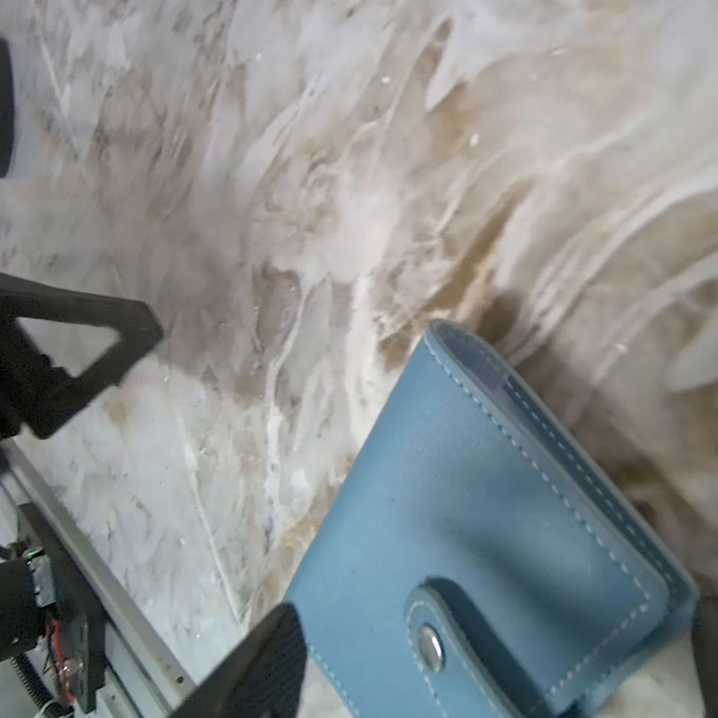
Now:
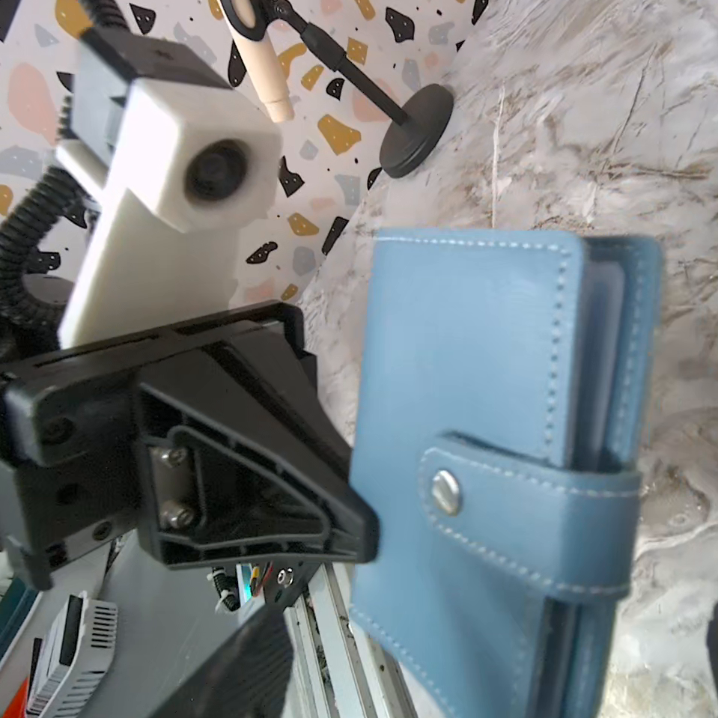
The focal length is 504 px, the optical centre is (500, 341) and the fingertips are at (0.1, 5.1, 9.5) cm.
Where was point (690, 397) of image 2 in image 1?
[251, 178]
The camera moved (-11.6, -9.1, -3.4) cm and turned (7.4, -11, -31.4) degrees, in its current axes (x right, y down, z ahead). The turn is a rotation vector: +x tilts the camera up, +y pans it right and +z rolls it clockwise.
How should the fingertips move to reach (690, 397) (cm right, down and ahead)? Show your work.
In image 1: (251, 178)
Lens distortion: small
Without the rotation = (251, 178) rotated by (-7.4, 11, 31.4) degrees = (456, 181)
Shift in x = 456 - 690 = -234 px
Pixels from centre = 456 - 500 = -44 px
Depth = (focal length * move right - pixels from centre * move ahead) / shift = (504 * (-11.6) - (-44) * (-3.4)) / (-234) = (-5846.4 - 149.6) / (-234) = -5996 / (-234) = 25.6 cm
Right of the camera ~ 9.7 cm
Down from the camera ~ 2.7 cm
Offset = (right, down, depth) - fingertips = (9.7, 2.7, 25.6) - (0.1, 5.1, 9.5) = (9.6, -2.4, 16.1) cm
Between the fingers? no
